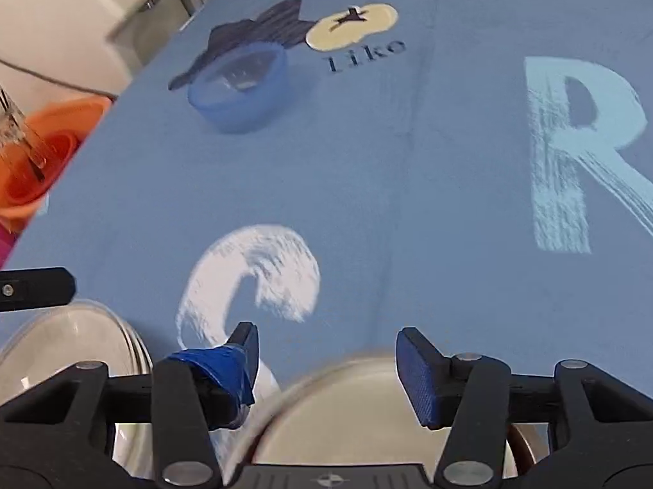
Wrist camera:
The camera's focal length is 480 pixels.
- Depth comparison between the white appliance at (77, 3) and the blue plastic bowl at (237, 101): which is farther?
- The white appliance
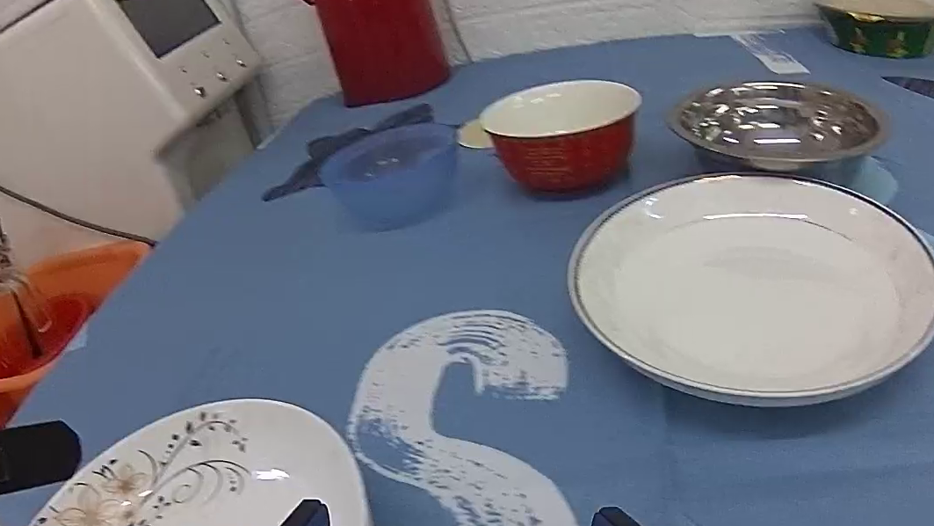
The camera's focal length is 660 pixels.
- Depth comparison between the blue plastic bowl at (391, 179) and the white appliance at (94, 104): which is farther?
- The white appliance
